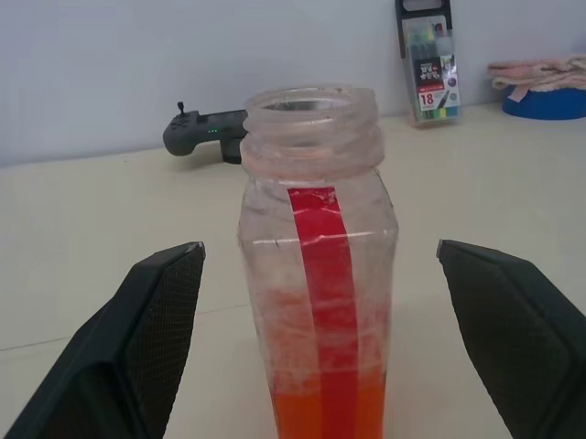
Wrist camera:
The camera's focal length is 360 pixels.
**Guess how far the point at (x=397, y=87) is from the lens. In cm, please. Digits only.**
58

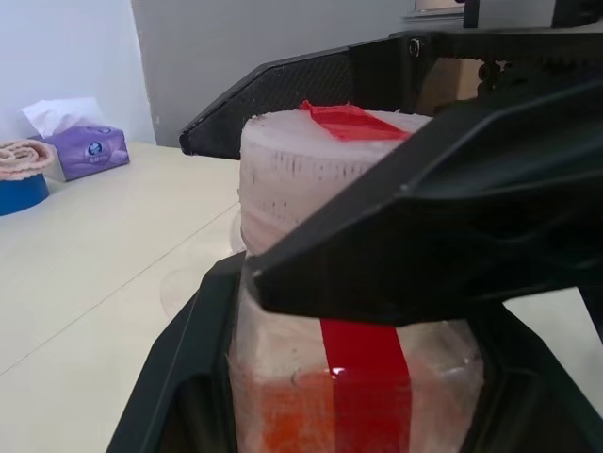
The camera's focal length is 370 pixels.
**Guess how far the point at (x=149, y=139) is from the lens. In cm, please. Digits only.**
83

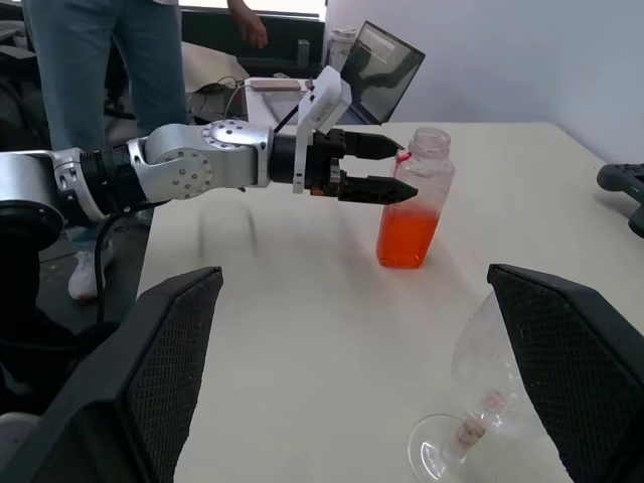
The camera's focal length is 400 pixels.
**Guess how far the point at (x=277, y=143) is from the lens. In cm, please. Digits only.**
36

